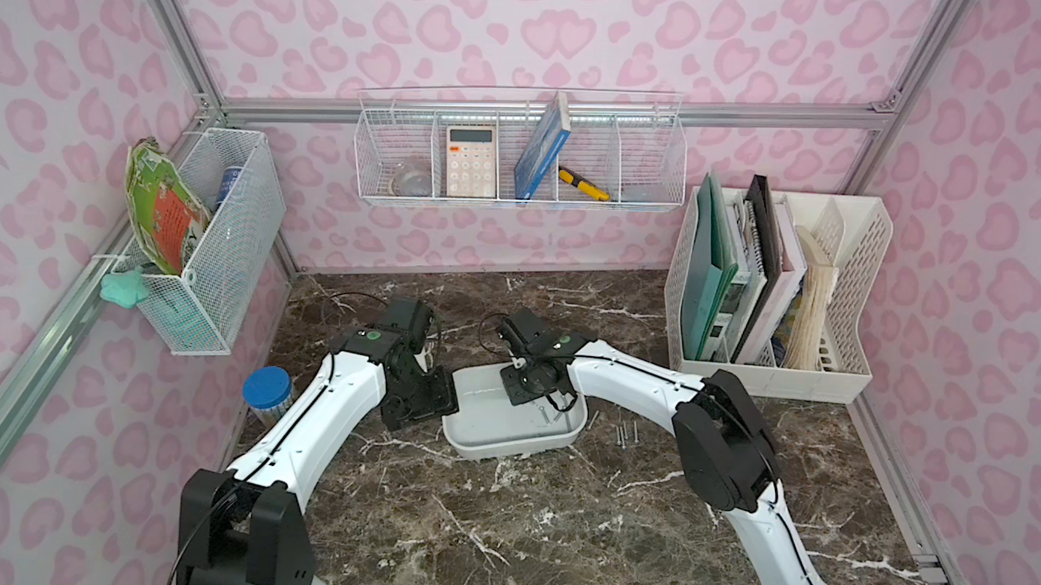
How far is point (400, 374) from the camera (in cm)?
63.5
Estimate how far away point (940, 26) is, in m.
0.847
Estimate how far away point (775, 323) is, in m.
0.961
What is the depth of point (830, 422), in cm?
98.6
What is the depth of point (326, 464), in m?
0.520
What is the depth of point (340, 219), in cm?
117.6
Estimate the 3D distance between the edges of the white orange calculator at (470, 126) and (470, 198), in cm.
12.7
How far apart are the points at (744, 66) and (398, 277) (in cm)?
80.1
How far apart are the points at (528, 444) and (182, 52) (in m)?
0.837
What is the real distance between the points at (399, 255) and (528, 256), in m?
0.297
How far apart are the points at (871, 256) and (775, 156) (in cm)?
25.9
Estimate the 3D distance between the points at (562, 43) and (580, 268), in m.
0.486
